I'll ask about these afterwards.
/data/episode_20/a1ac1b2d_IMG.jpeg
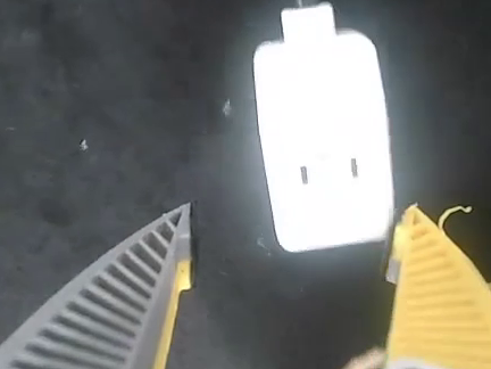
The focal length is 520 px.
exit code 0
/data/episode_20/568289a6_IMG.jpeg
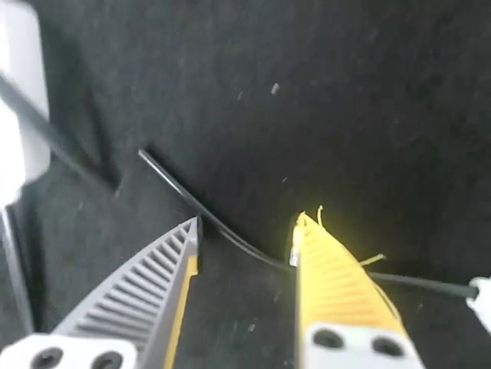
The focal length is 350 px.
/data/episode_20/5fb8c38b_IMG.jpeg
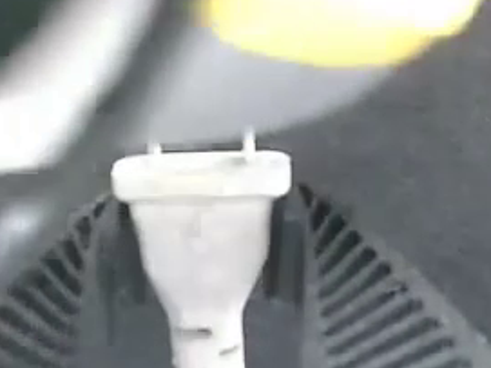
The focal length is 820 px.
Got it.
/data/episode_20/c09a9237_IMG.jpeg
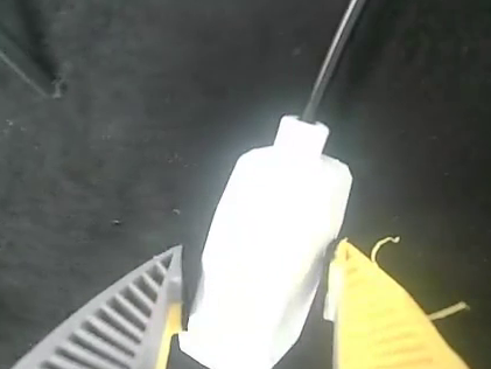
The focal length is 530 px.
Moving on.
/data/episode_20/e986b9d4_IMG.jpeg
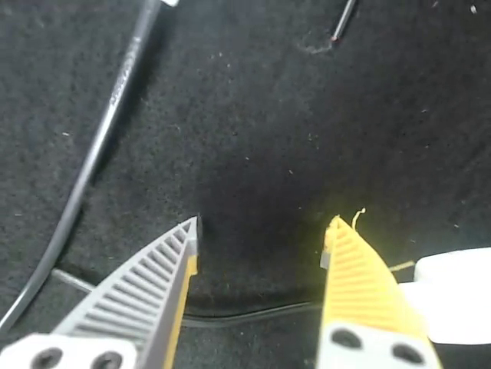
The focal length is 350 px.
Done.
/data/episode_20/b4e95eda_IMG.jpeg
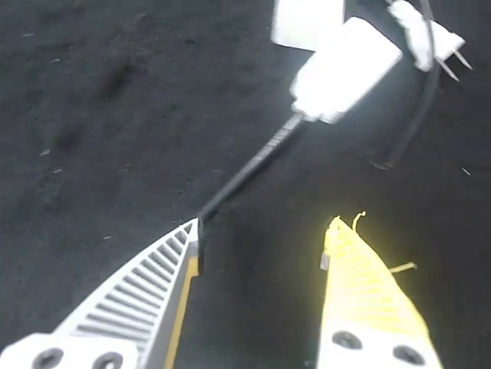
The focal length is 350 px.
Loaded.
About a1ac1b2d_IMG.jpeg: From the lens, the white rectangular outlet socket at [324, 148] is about 12.3 cm away.
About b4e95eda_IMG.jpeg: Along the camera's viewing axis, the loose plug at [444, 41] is 18.3 cm out.
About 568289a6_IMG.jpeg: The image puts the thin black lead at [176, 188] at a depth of 11.1 cm.
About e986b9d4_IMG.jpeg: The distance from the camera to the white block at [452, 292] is 12.0 cm.
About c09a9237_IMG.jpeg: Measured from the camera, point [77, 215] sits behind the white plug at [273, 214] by 2.1 cm.
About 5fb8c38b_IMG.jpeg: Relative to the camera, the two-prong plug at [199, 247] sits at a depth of 12.0 cm.
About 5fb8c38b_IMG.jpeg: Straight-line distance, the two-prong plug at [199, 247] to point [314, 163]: 7.7 cm.
